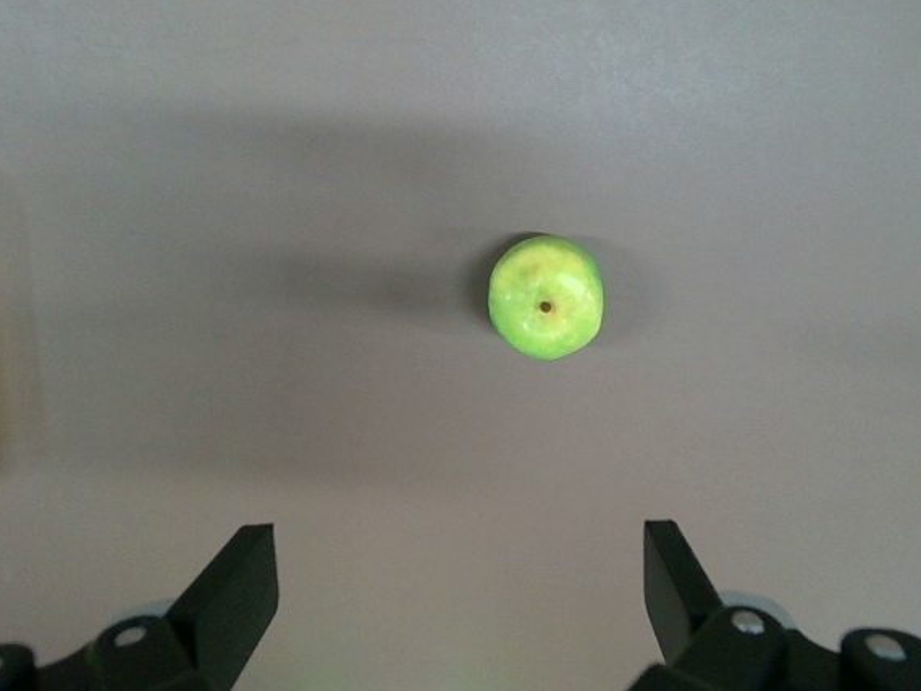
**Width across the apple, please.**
74 millimetres

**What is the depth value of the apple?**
402 millimetres

